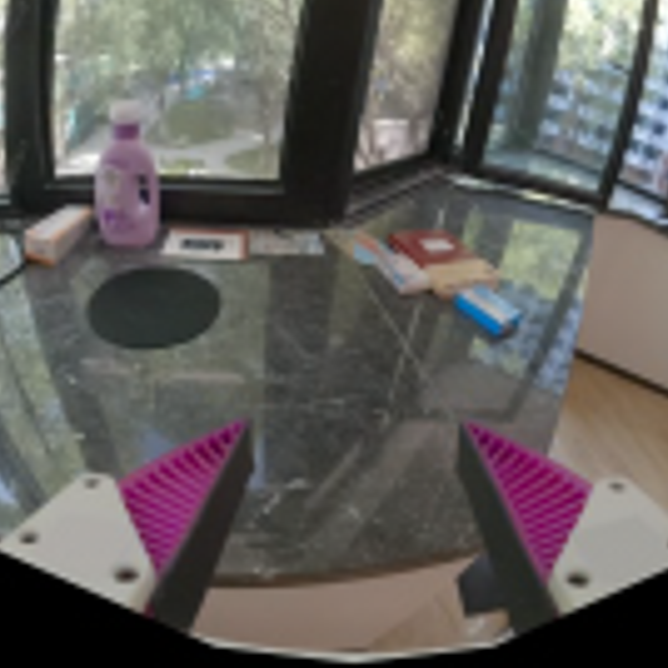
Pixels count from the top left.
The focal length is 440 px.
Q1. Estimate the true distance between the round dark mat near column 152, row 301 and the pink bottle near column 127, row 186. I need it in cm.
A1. 22.8 cm

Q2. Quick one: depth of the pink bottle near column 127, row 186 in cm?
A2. 68.8 cm

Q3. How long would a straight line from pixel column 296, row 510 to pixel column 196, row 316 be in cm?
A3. 34.3 cm

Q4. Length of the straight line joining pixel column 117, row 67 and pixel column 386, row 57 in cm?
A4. 65.0 cm

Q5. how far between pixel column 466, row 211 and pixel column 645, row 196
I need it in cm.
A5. 123.0 cm

